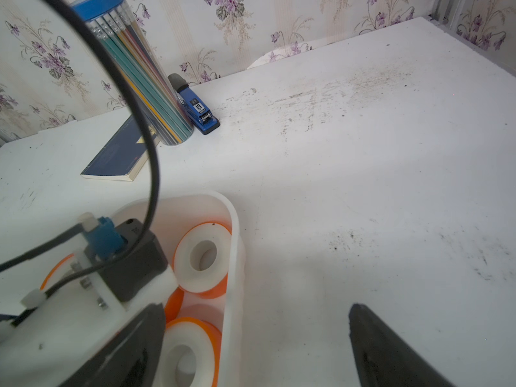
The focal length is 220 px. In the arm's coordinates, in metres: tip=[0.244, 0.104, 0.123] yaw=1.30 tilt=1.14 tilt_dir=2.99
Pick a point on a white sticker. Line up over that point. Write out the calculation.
White sticker: at (199, 108)
Going straight down, the gripper lands at: (288, 345)
Gap right in the image ~ -0.119 m
Gap up in the image ~ 0.324 m
Image right, in the arm's axes = (cos(yaw), sin(yaw)) = (cos(1.30), sin(1.30)) = (0.267, 0.964)
Image up, in the arm's axes = (-sin(yaw), cos(yaw)) = (-0.964, 0.267)
Move = gap right * image right + gap up * image up = -0.119 * (0.267, 0.964) + 0.324 * (-0.964, 0.267) = (-0.344, -0.028) m
Target = tip + move = (0.244, 0.104) + (-0.344, -0.028) = (-0.100, 0.076) m
Length of the move = sqrt((-0.344)**2 + (-0.028)**2) = 0.345 m
Already lined up (within 0.02 m)? 0.345 >= 0.02, so no
